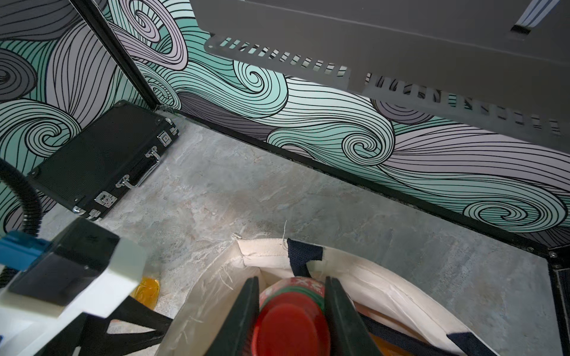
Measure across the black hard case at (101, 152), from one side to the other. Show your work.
Actual size ≈ 21.5 cm
Opposite edges: (82, 130), (133, 188)
Size in the image = √((133 - 82)² + (188 - 130)²) = 77 px
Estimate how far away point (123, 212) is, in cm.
49.7
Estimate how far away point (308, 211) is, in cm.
50.6
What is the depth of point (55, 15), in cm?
44.9
